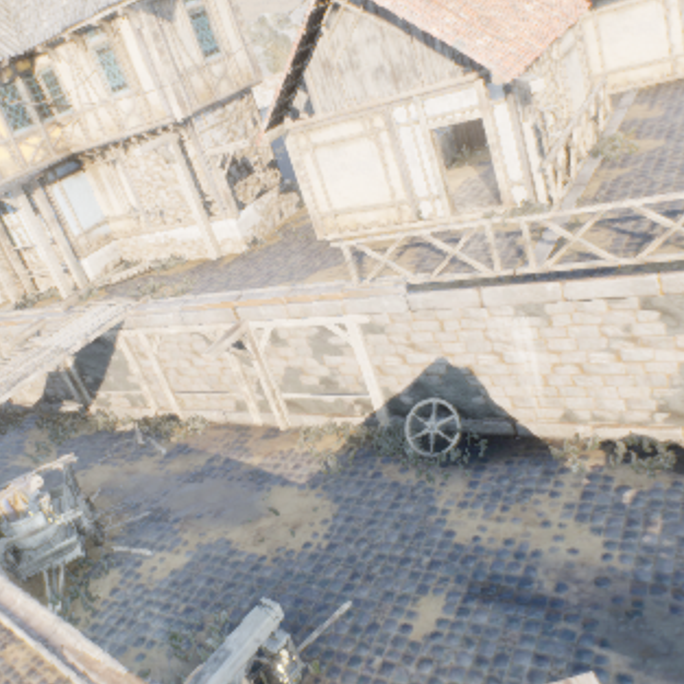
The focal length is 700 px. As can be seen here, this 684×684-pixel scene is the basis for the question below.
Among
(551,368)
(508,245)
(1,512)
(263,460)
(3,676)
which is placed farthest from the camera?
(263,460)

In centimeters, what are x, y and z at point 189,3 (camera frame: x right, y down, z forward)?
(-412, -907, 1797)

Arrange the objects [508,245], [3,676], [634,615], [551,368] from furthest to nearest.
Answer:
[508,245], [551,368], [634,615], [3,676]

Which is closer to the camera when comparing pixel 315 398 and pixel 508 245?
pixel 508 245

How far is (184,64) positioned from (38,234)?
6.58 m

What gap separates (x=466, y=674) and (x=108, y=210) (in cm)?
1709

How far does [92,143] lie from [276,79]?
67.2 feet

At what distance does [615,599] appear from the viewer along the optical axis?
10396 millimetres

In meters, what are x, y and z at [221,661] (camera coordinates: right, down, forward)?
(-1.29, 3.33, 7.40)

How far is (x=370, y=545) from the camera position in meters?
12.7

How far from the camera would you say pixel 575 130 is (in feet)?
53.2

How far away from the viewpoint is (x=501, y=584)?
11159mm

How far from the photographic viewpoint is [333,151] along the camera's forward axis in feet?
54.9

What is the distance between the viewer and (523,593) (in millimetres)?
10911

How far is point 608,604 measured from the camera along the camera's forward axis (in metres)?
10.4

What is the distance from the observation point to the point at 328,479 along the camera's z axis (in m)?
14.7

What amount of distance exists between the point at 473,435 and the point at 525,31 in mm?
8745

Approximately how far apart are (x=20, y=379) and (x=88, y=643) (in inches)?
368

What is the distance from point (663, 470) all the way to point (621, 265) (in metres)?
3.49

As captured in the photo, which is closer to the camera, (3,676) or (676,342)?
(3,676)

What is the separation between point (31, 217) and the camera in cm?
1942

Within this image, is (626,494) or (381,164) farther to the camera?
(381,164)

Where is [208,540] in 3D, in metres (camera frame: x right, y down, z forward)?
(-2.74, 3.98, 14.10)
